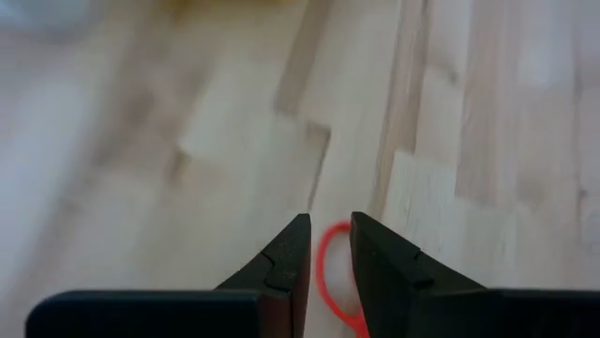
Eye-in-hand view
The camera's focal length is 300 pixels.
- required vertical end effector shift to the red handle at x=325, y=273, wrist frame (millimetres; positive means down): 56
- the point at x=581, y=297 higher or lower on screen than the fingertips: lower
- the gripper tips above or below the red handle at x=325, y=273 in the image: above
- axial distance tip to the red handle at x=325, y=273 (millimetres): 44
